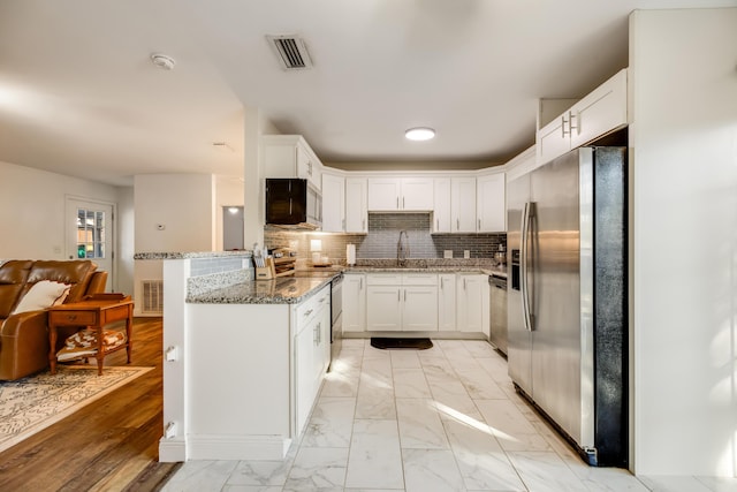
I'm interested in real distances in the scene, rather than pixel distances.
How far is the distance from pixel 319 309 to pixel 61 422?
6.03ft

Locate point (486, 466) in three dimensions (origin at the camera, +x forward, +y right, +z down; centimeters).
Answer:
(176, 63, 118)

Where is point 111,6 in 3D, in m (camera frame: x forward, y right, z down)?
(1.79, -1.40, -1.30)

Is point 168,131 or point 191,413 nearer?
point 191,413

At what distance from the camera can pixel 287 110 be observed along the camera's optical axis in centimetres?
307

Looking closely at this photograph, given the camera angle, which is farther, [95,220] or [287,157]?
[95,220]

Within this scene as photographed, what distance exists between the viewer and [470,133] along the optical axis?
3.69m

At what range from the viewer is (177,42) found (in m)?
2.11

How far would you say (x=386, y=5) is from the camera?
1.75 metres

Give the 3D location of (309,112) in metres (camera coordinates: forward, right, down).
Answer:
(3.13, -0.56, -1.27)

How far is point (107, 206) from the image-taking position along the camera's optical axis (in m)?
6.80

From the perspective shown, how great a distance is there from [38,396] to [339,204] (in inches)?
134

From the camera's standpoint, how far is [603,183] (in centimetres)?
177

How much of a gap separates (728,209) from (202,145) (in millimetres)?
4919

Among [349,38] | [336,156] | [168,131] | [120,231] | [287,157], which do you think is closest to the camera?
[349,38]

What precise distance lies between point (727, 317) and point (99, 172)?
782 centimetres

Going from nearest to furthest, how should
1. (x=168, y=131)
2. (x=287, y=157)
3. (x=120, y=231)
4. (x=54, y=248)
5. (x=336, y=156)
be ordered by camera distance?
(x=287, y=157) → (x=168, y=131) → (x=336, y=156) → (x=54, y=248) → (x=120, y=231)

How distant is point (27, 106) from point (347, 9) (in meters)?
3.30

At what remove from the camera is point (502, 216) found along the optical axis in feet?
14.5

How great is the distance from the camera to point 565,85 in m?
2.63

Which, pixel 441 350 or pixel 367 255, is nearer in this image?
pixel 441 350

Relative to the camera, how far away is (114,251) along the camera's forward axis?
22.6 ft

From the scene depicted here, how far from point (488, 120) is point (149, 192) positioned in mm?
5806
